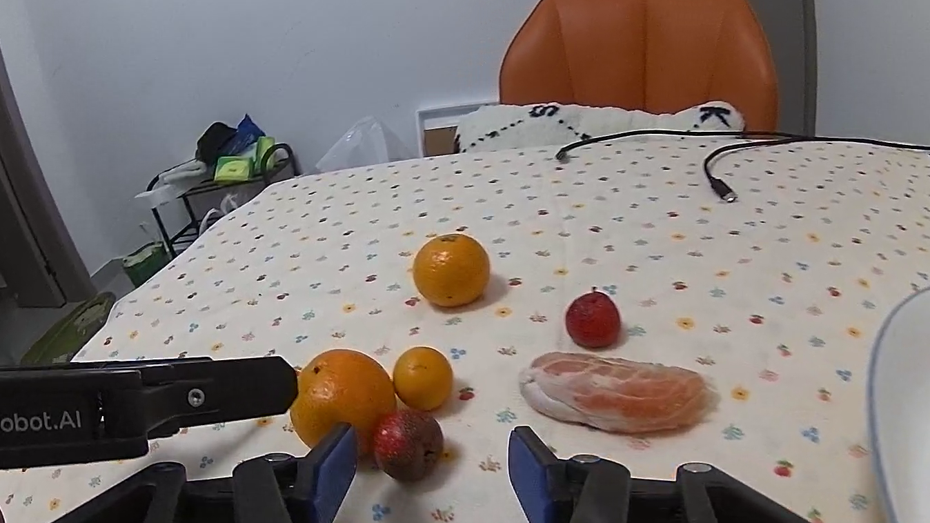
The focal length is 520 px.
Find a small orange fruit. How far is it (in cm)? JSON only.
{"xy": [452, 265], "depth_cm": 25.4}
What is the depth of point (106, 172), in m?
2.10
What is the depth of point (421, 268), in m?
0.26
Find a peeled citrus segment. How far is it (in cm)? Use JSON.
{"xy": [602, 392], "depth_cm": 17.2}
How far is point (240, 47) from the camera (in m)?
1.64
